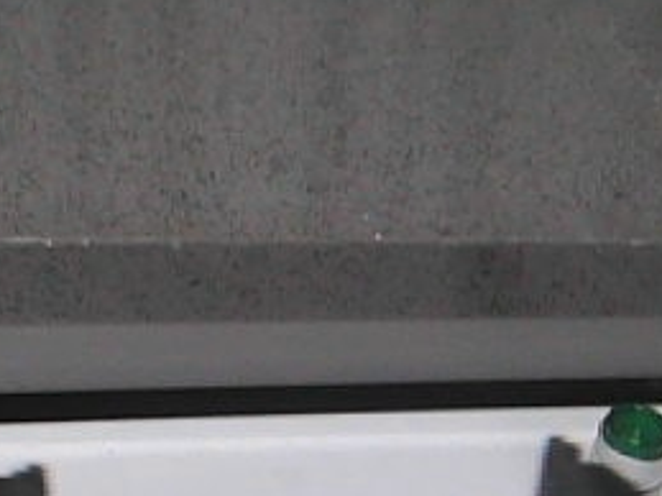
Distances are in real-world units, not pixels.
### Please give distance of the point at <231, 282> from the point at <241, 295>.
0.008 metres

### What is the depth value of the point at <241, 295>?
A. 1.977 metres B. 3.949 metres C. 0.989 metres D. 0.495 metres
D

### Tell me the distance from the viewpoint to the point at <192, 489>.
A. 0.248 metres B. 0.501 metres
B

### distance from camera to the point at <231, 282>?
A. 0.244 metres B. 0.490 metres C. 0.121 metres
B

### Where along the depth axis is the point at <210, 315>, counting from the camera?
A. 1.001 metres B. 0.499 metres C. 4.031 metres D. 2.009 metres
B

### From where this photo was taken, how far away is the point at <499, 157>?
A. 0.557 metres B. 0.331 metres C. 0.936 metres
A

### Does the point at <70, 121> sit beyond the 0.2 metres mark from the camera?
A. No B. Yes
B

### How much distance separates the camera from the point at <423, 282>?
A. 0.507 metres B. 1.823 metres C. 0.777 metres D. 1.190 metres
A

